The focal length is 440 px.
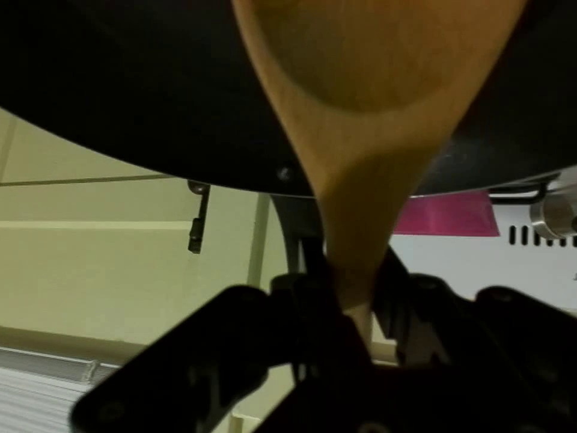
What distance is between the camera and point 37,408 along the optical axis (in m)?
0.825

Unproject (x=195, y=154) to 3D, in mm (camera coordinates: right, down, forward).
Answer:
(-56, -37, 263)

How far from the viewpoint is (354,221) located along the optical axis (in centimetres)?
13.6

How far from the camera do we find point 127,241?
905 mm

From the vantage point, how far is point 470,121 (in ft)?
0.701

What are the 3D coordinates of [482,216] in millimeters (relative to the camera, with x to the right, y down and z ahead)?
(131, 0, 308)

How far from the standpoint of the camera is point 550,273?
1.476ft

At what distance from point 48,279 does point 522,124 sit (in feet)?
3.331

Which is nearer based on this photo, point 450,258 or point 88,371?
point 450,258

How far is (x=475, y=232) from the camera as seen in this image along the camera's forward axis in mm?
309

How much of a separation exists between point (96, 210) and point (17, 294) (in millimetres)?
285

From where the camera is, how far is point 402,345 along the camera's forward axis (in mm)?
133

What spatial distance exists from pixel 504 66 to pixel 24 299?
3.533 ft

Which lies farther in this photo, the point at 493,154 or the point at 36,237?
the point at 36,237

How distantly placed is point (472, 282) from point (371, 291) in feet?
1.211

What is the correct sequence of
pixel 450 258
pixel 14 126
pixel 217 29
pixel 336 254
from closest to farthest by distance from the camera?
pixel 336 254 → pixel 217 29 → pixel 450 258 → pixel 14 126

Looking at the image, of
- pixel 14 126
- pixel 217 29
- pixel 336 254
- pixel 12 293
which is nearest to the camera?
pixel 336 254

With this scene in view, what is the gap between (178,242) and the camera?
0.851 meters

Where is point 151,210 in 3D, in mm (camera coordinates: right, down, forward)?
(-281, -12, 890)

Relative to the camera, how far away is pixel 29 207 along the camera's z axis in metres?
1.045

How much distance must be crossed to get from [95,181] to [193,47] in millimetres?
853

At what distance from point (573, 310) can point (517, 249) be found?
0.072 metres

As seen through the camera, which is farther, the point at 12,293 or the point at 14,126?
the point at 14,126
